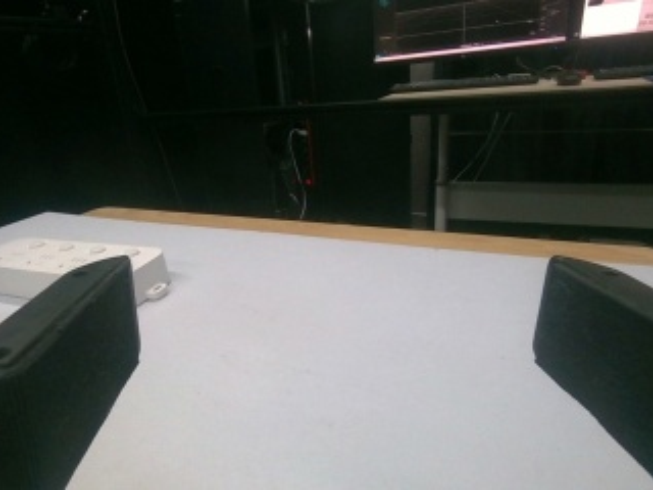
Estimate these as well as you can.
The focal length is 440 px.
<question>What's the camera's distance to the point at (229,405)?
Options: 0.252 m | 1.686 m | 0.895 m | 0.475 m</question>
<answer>0.252 m</answer>
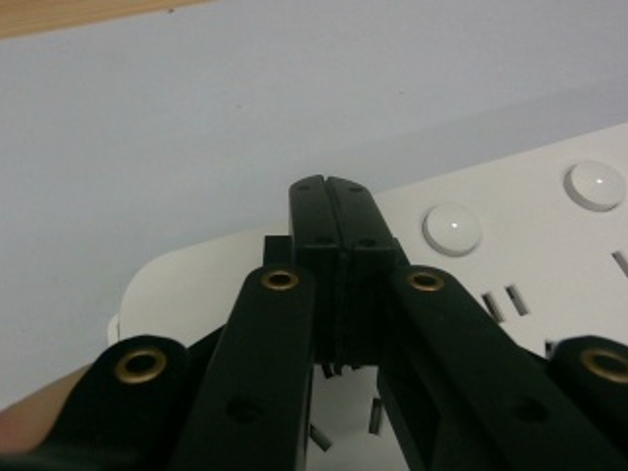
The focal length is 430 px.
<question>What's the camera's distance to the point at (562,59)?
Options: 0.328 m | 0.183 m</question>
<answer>0.183 m</answer>
